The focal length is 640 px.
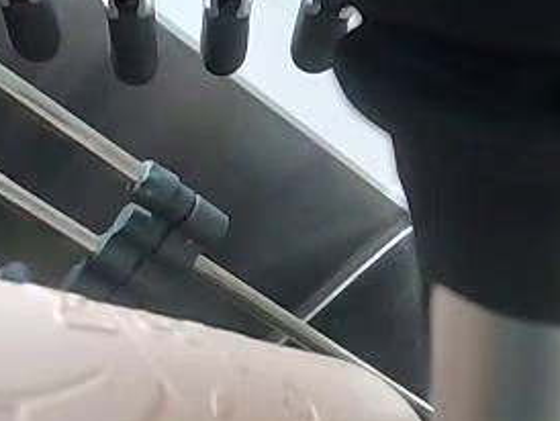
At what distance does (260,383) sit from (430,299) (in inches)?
2.04

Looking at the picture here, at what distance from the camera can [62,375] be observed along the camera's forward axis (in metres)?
0.088

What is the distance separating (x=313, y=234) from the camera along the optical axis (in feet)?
1.269

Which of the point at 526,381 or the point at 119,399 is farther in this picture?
the point at 119,399

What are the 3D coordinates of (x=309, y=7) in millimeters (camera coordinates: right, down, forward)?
(7, -47, 146)

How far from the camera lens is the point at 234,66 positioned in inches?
6.65

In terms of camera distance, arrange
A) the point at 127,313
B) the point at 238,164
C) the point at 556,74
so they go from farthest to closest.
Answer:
the point at 238,164, the point at 127,313, the point at 556,74

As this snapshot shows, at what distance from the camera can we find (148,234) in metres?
0.209

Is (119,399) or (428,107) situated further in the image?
(119,399)

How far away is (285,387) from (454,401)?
2.02 inches

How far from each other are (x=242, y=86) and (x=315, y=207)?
0.087 m

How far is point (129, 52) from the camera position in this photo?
0.540ft

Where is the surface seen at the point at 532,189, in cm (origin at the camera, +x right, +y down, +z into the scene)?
(2.0, -0.2, 5.3)

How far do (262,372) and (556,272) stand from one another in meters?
0.070

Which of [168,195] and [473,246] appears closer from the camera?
[473,246]

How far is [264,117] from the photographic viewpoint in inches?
13.73

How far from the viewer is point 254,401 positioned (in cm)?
10.8

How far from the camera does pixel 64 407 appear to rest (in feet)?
0.277

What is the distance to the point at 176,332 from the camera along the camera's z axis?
11.5 cm

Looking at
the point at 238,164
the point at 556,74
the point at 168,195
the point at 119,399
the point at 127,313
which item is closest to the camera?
the point at 556,74

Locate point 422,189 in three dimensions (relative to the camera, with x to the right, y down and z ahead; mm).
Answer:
(13, -2, 61)
